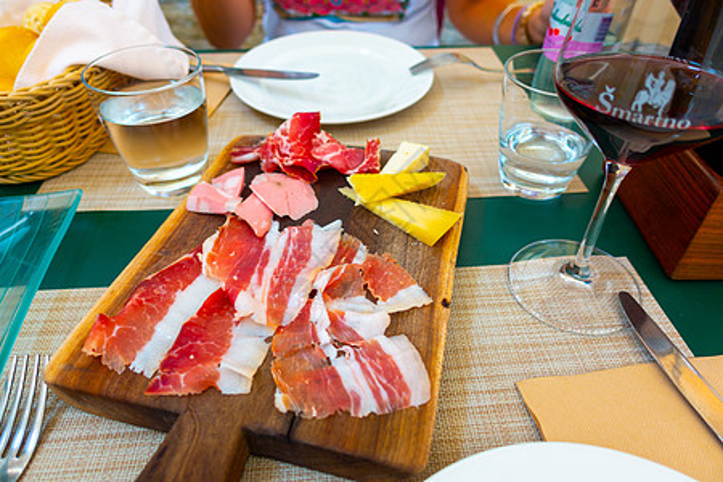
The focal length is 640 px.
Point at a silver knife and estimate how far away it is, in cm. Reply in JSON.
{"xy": [261, 73], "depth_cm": 69.2}
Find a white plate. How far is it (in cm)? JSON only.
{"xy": [339, 77], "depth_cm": 71.8}
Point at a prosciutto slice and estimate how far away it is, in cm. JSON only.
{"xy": [352, 379], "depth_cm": 41.2}
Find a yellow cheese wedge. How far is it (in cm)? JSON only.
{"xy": [412, 216], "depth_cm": 51.9}
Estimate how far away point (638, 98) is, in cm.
40.2
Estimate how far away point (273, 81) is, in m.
0.707
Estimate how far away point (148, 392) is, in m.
0.411
